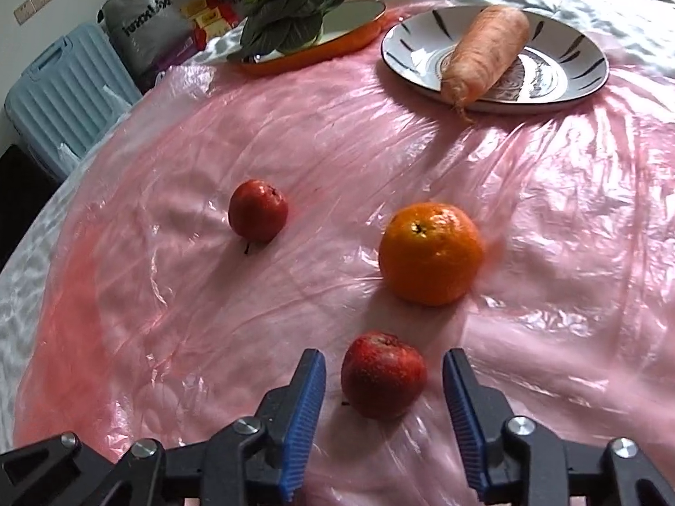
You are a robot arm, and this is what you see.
The true width of the red apple is 0.031 meters.
The red apple lies at roughly 0.120 meters from the camera.
Of the orange tray and the carrot, the more distant from the viewpoint is the orange tray.
